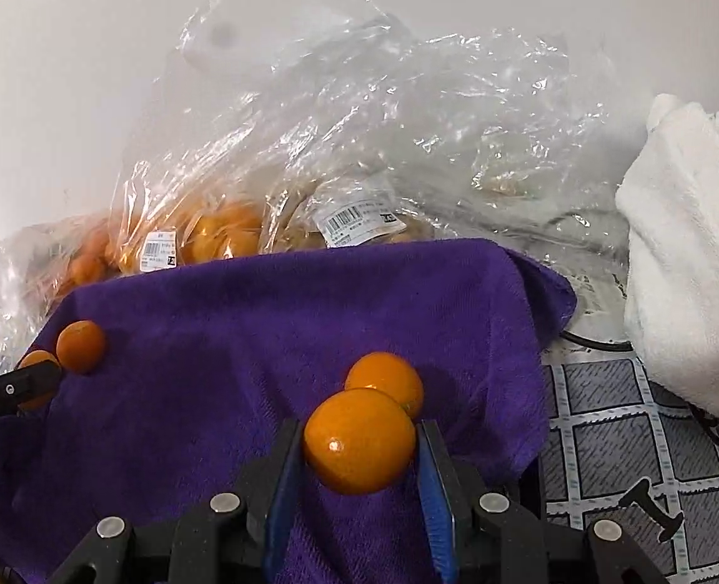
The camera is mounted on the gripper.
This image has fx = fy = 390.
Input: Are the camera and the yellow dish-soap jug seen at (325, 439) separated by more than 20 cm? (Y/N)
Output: I don't see any yellow dish-soap jug in this image.
